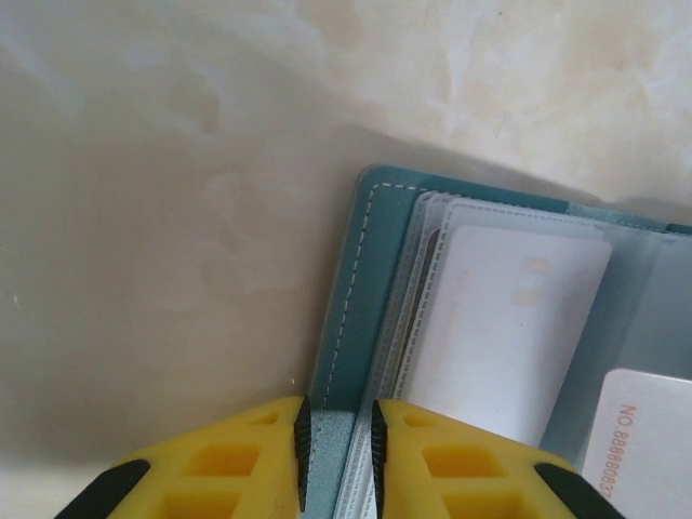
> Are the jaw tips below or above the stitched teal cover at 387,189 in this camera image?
Below.
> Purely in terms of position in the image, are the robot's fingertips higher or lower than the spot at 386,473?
Higher.
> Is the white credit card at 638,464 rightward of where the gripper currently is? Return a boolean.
True
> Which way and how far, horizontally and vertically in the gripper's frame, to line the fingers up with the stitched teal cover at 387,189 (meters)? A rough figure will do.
Right 0.01 m / up 0.05 m.
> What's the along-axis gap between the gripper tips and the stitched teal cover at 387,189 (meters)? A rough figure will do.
Around 0.01 m.
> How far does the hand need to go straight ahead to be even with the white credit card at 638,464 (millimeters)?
Around 5 mm.
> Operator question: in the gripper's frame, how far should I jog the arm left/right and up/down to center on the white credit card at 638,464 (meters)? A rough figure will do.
Right 0.08 m / down 0.02 m.
